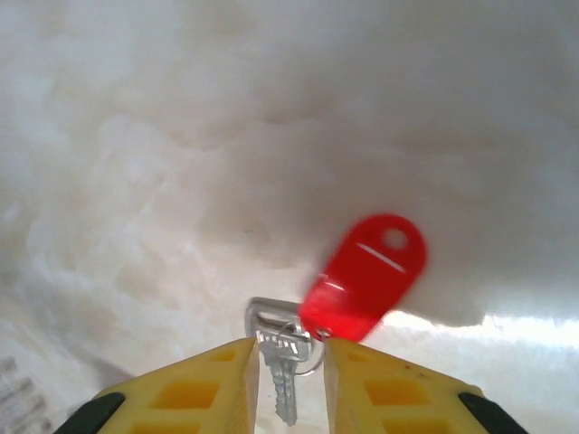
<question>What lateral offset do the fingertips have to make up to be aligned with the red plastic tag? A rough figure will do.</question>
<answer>My estimate is 2 cm to the right.</answer>
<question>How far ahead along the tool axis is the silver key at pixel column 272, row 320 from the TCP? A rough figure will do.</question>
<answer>About 3 cm along the axis.</answer>
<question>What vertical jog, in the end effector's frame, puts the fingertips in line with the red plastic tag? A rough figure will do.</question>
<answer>Approximately 2 cm up.</answer>
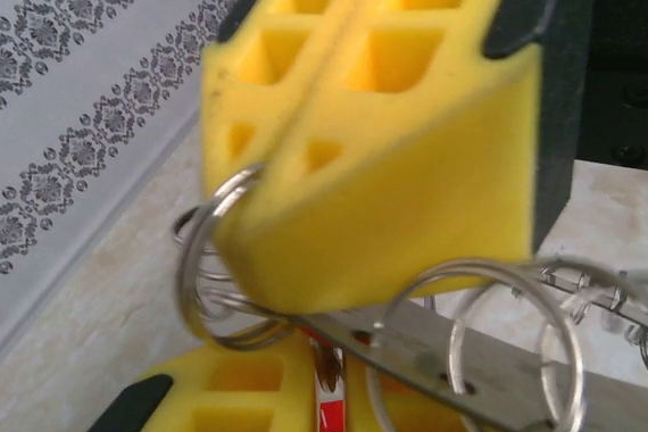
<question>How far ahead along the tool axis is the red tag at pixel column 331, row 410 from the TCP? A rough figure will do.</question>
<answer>About 14 cm along the axis.</answer>
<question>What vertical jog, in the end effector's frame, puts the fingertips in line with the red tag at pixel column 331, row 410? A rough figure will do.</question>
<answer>Approximately 23 cm down.</answer>
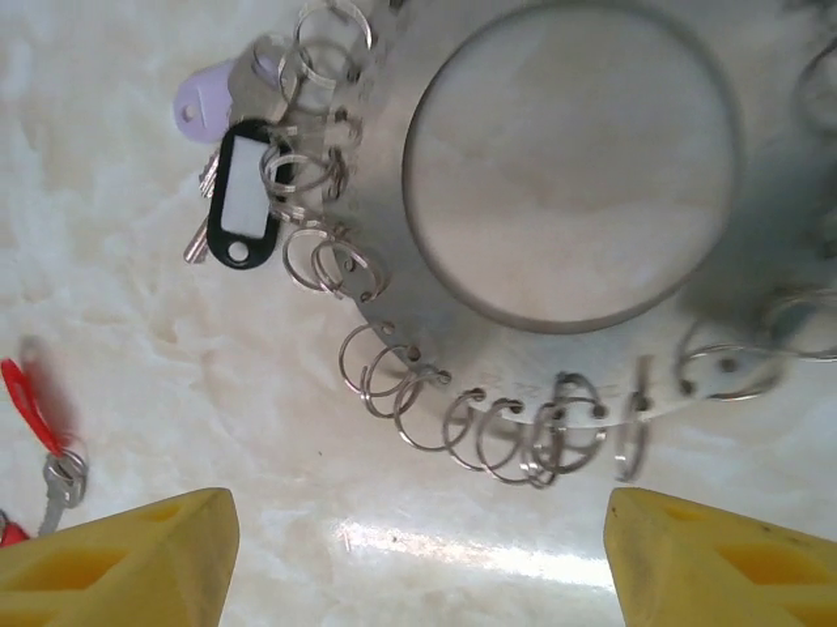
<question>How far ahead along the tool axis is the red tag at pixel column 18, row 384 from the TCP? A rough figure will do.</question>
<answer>About 11 cm along the axis.</answer>
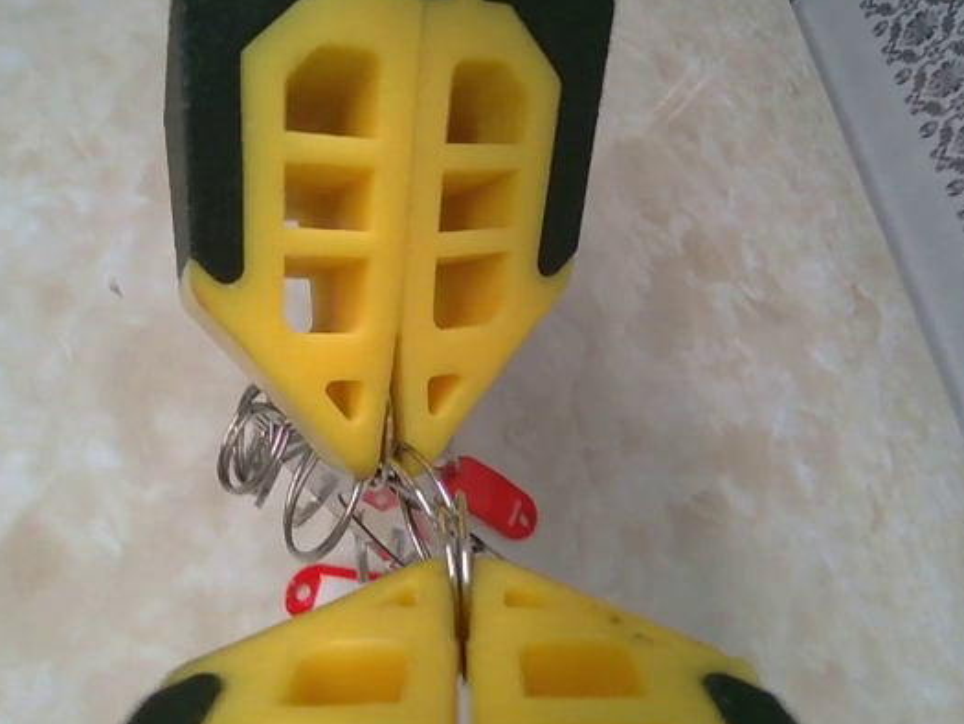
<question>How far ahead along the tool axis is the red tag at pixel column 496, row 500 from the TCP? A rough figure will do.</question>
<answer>About 18 cm along the axis.</answer>
